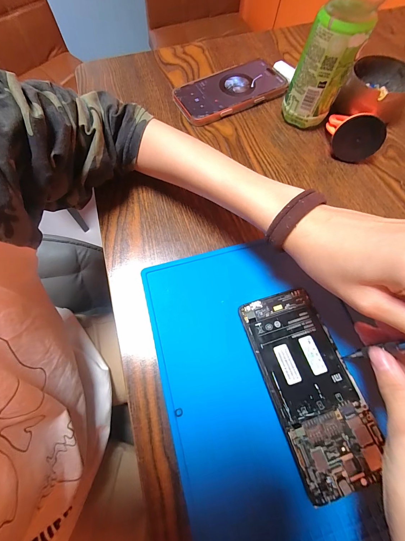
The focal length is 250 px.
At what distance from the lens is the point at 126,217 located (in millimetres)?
286

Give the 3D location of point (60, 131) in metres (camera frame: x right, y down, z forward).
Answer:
(-0.118, -0.117, 0.185)

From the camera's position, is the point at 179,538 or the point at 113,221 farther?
the point at 113,221

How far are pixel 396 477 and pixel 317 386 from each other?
83 mm

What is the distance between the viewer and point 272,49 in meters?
0.402

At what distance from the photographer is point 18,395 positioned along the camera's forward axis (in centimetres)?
24.3

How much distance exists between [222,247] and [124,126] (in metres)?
0.163

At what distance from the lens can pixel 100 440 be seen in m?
0.423

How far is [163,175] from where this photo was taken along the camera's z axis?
0.824ft

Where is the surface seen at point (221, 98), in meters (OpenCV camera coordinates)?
(0.027, -0.260, 0.347)

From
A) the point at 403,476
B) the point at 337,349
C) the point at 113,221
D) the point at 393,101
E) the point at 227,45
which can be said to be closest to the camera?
the point at 403,476

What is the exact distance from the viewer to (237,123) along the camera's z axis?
1.123 feet

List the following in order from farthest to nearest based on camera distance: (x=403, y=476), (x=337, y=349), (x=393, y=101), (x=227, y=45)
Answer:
(x=227, y=45) > (x=393, y=101) > (x=337, y=349) > (x=403, y=476)

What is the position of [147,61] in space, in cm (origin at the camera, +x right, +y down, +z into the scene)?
(-9.6, -36.1, 37.9)

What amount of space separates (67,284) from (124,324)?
11.72 inches

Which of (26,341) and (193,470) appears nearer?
(193,470)

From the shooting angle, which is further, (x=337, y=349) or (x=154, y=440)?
(x=337, y=349)

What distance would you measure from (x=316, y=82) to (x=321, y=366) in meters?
0.309

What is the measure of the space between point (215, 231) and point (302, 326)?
5.08 inches

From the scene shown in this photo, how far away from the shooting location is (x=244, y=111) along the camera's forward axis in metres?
0.350

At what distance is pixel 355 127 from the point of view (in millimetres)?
299

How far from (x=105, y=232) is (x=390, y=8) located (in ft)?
2.251

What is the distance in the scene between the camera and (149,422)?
228mm
